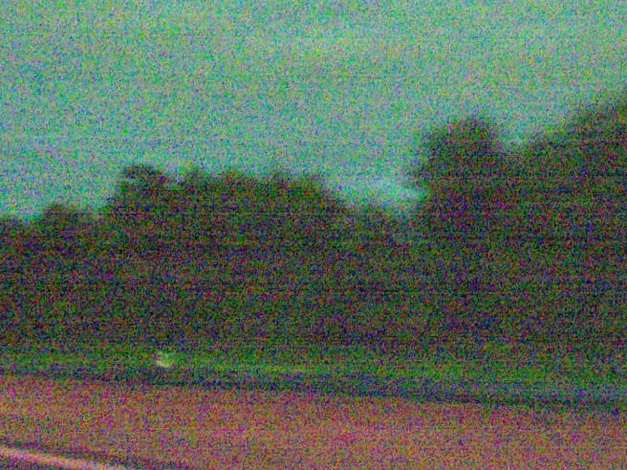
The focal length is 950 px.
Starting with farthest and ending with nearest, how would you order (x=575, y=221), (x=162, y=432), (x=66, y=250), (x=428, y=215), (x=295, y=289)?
(x=66, y=250), (x=295, y=289), (x=428, y=215), (x=575, y=221), (x=162, y=432)

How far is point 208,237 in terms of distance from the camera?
5266 cm

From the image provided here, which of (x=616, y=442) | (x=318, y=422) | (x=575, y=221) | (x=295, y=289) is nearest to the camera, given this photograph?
(x=616, y=442)

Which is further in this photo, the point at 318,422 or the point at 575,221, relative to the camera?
the point at 575,221

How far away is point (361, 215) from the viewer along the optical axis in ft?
147

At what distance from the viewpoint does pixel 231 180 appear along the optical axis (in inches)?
2084

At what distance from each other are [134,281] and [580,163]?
31.5 m

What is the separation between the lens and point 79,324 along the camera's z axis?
63306mm

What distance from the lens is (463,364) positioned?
3782cm

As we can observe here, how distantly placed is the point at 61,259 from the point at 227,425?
2254 inches

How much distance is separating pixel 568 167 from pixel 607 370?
23.8ft

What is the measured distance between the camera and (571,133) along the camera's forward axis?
1385 inches

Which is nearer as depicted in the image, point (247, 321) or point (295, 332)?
point (295, 332)

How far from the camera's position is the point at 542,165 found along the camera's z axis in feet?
117

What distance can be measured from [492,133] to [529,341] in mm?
8633

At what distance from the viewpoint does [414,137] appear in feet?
130

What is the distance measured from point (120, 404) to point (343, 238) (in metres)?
33.2

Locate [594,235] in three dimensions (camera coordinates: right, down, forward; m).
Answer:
(10.60, -0.02, 34.91)

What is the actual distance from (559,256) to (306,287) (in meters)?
14.9

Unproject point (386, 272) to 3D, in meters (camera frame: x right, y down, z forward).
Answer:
(3.30, 1.60, 42.37)

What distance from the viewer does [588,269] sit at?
34.5 m

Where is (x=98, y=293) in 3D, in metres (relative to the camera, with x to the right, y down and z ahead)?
(-12.97, 3.61, 61.58)

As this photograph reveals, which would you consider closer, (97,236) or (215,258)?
(215,258)
